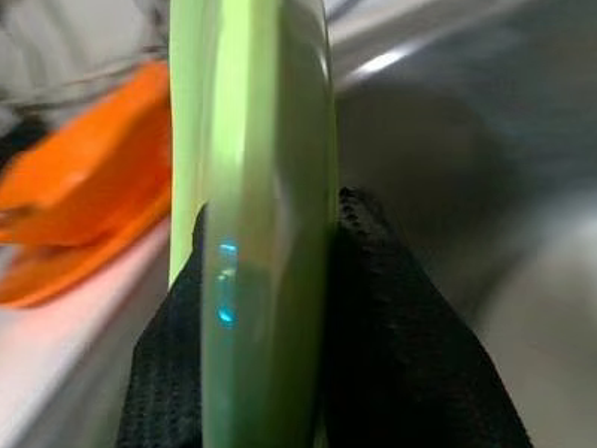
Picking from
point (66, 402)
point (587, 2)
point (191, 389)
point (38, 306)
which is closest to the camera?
point (191, 389)

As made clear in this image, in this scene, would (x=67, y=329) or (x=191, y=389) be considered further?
(x=67, y=329)

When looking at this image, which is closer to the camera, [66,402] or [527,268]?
[66,402]

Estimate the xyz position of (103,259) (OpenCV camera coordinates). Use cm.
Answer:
(-12.2, 2.2, 36.7)

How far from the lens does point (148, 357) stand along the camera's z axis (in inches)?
2.60

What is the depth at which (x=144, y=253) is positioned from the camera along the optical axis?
350mm

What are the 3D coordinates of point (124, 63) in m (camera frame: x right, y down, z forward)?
(-0.186, -0.172, 0.611)

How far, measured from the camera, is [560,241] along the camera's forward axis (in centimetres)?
39.5

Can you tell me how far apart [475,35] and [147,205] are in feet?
0.744

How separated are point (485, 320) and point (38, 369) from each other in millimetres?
272

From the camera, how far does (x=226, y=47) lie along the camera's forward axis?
0.060m

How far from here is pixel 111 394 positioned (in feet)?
0.859

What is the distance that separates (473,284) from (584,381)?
93mm

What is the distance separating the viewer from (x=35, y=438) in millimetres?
252

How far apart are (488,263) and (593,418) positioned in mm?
117

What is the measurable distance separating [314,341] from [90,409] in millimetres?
220

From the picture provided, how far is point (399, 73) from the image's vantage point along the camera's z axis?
373 mm

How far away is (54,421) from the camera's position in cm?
25.6

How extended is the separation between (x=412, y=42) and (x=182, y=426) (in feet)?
1.119

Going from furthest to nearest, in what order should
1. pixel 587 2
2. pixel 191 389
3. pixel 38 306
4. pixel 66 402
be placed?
pixel 38 306, pixel 587 2, pixel 66 402, pixel 191 389

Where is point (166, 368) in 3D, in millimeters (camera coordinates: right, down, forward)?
(-14, 15, 64)

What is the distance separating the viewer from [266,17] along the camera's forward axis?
60mm
